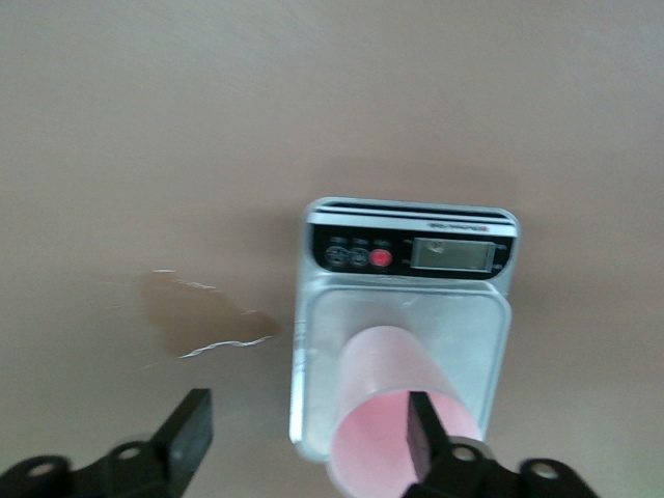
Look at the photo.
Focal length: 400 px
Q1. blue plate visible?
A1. No.

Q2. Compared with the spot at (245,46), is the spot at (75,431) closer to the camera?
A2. No.

